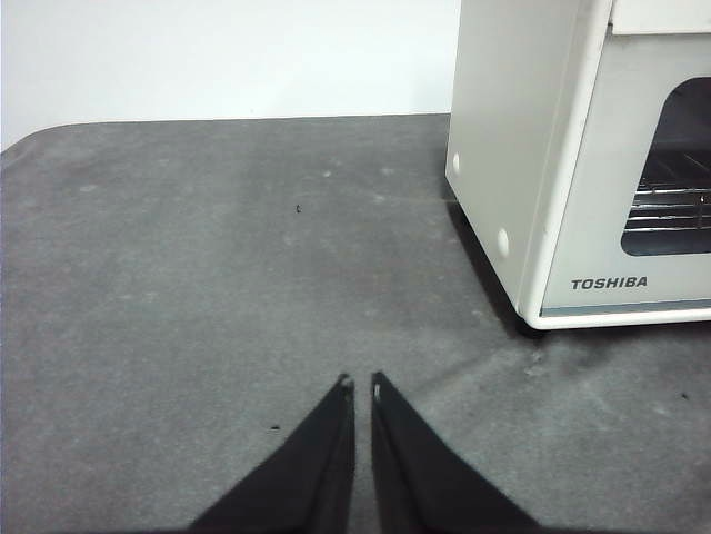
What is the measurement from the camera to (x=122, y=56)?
0.618m

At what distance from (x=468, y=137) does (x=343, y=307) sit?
15.3cm

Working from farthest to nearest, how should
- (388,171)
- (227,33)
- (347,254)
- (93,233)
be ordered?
(227,33) → (388,171) → (93,233) → (347,254)

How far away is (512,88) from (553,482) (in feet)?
0.647

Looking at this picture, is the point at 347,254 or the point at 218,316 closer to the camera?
the point at 218,316

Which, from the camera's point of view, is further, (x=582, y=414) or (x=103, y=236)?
(x=103, y=236)

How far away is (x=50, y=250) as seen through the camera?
0.391 metres

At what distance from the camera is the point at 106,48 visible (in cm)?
61.1

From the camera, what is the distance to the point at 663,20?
0.629 feet

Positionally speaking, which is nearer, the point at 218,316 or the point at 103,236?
the point at 218,316

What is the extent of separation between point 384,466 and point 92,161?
563 mm

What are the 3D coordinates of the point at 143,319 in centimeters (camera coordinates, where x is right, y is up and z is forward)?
(-13.9, -3.3, 32.1)

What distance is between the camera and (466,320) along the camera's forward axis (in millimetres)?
320

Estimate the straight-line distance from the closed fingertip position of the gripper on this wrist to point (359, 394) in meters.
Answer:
0.151

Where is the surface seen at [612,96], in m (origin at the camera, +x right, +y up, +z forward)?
(0.102, 0.070, 0.208)

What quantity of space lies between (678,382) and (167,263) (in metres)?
0.340

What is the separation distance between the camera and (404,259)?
0.381 meters

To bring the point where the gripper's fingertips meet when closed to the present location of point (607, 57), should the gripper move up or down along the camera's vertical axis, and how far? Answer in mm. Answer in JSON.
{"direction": "up", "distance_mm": 112}

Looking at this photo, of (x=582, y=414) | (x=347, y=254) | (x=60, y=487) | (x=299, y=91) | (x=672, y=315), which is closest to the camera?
(x=60, y=487)

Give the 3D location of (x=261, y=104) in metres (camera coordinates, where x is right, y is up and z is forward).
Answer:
(-0.134, 0.215, 0.664)

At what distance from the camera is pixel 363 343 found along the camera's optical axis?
0.995 feet

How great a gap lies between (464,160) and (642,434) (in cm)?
21.4

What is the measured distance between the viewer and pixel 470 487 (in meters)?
0.074

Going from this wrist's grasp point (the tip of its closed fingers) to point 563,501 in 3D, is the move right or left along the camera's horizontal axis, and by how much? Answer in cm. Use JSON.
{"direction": "right", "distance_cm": 8.5}

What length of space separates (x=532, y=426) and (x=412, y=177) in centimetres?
31.0

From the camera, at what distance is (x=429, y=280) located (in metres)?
0.357

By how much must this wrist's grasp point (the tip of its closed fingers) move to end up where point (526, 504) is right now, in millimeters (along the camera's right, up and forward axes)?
(69, -72, 94)
